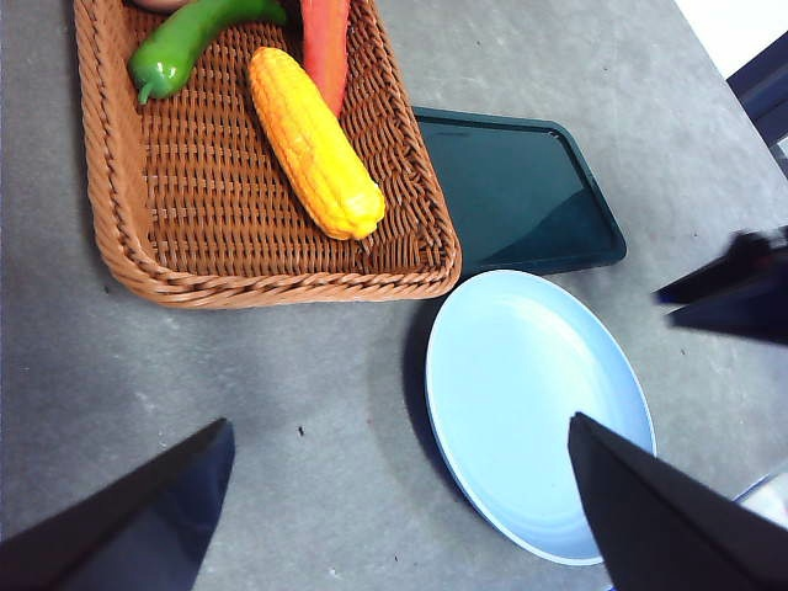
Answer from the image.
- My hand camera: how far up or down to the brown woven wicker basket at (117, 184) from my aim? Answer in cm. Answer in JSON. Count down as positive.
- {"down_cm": -3.0}
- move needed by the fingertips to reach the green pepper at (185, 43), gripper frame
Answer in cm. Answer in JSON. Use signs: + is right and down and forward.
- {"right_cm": -13.1, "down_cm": -9.5, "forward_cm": 26.2}
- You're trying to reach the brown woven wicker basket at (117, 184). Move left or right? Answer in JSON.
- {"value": "left"}
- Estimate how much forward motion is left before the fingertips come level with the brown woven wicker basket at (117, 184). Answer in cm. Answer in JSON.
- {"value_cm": 14.6}
